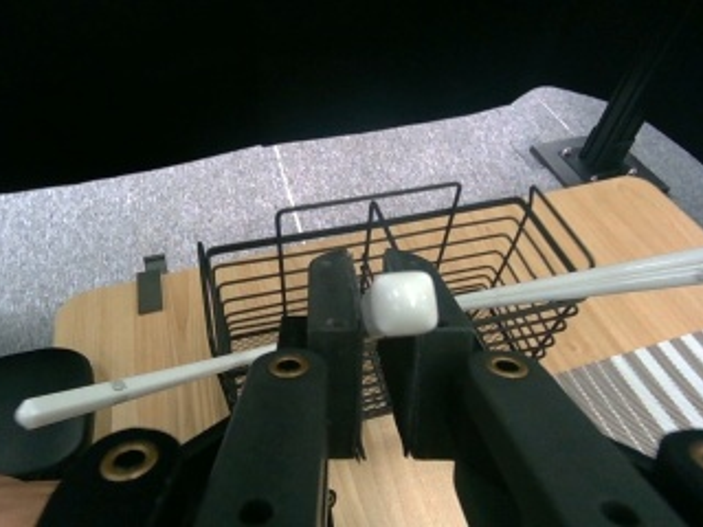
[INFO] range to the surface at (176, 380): 7 in.
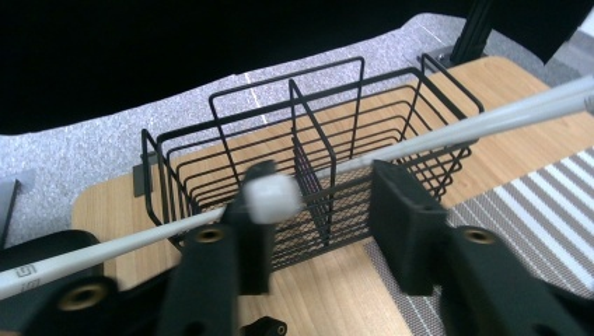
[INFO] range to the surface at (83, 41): 34 in.
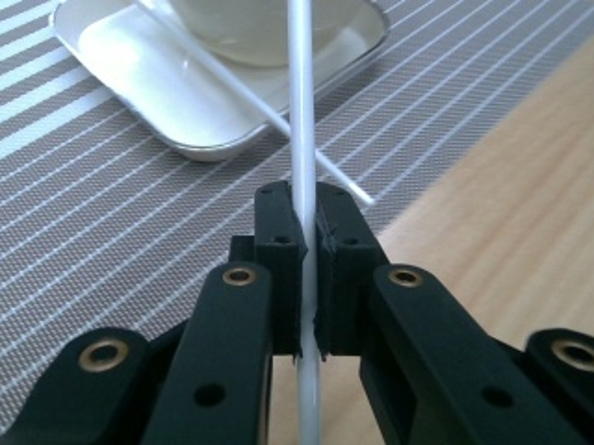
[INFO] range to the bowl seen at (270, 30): 7 in.
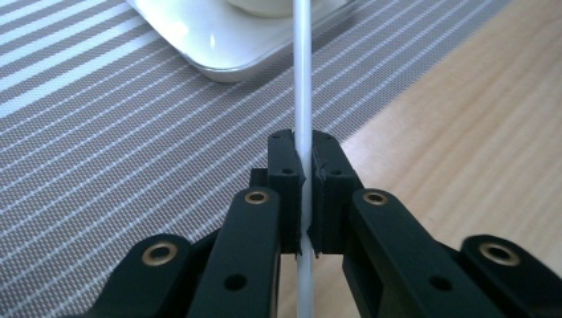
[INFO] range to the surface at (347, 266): 3 in.
